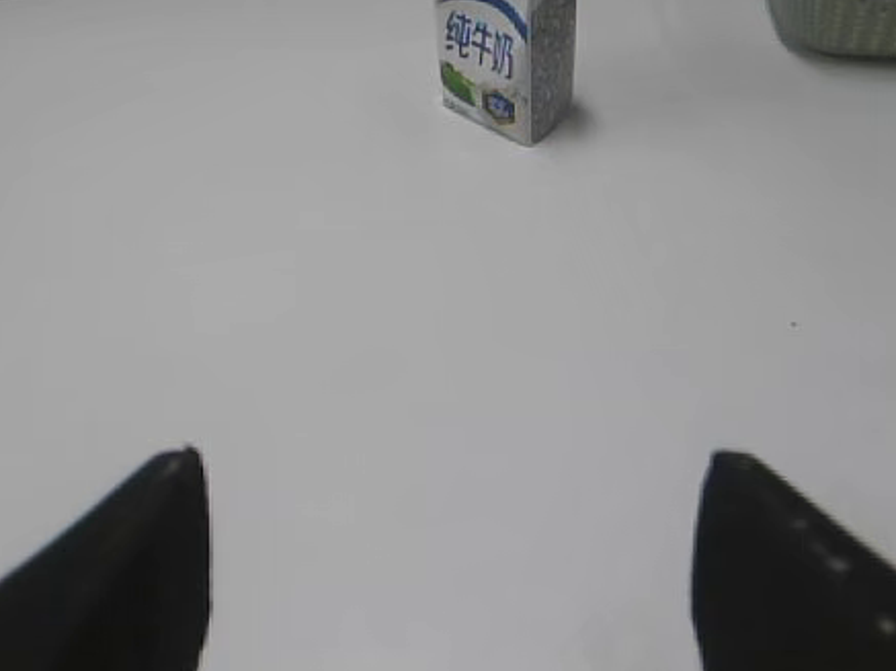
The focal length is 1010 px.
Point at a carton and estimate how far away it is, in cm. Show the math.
Position in the image: (503, 21)
Edge pixels: (435, 21), (577, 21)
Size in the image = 577 - 435 = 142 px
Physical size ~ 6.9 cm
Depth = focal length * physical size / size in the image = 1010 * 6.9 / 142 = 49.1 cm
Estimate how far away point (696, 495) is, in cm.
36.9
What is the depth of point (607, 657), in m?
0.332
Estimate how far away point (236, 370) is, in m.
0.427
